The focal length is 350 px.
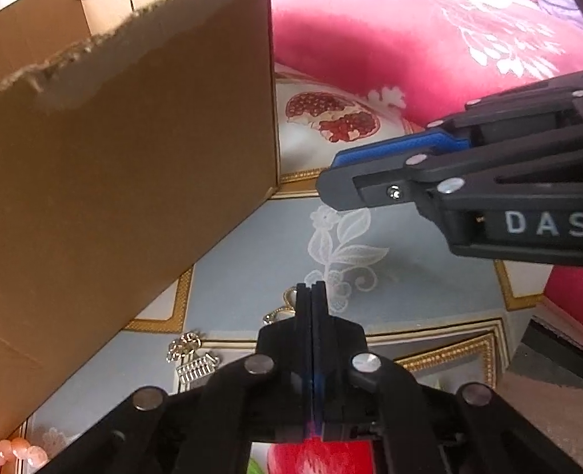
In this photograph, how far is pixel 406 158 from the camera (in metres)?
0.110

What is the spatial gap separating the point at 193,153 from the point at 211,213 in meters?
0.034

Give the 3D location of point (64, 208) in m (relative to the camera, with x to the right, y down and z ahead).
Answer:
(-0.066, -0.007, 0.086)

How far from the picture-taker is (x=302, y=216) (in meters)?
0.171

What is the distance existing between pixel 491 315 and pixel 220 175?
0.130 metres

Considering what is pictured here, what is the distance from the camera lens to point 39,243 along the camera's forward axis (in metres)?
0.084

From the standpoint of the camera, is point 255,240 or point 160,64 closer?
point 160,64

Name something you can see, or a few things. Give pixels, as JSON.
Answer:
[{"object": "small gold ornament", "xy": [285, 309]}, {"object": "pink bead bracelet", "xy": [12, 454]}]

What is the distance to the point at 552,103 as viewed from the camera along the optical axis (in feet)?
0.311

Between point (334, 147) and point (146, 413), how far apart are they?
0.552 ft

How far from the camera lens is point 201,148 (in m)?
0.117

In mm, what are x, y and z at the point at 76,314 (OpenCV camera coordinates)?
(-79, 30, 110)

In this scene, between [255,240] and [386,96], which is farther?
[386,96]

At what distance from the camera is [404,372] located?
0.076 metres

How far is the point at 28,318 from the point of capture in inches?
3.60

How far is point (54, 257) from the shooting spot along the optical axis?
9.1 cm

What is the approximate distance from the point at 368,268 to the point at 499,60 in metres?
0.214

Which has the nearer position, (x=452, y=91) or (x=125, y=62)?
(x=125, y=62)
